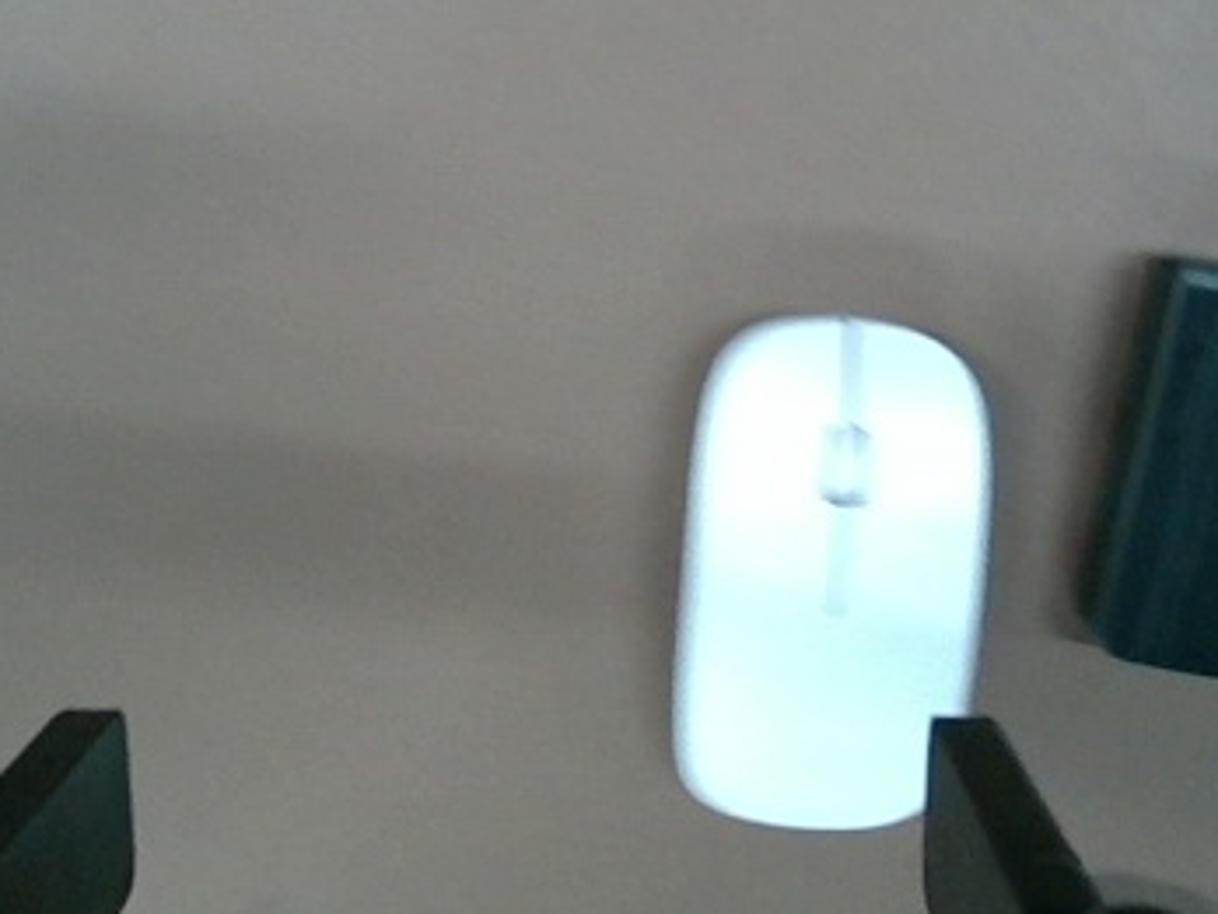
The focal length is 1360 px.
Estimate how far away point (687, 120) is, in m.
0.279
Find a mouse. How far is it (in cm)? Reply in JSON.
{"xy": [838, 471], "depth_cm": 26.4}
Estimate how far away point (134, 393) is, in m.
0.294
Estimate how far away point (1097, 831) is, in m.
0.297
